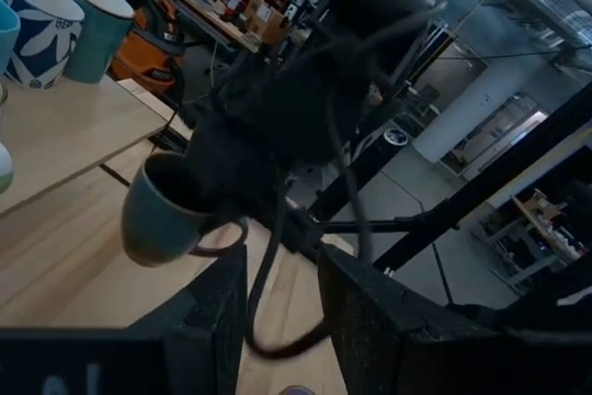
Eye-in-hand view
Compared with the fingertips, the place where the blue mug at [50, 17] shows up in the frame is higher.
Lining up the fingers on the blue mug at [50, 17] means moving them 24 cm to the left and 11 cm up.
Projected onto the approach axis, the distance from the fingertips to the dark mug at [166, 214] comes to 23 cm.
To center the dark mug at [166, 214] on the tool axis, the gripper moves 10 cm to the left and 8 cm down.
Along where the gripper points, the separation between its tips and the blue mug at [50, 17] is 34 cm.
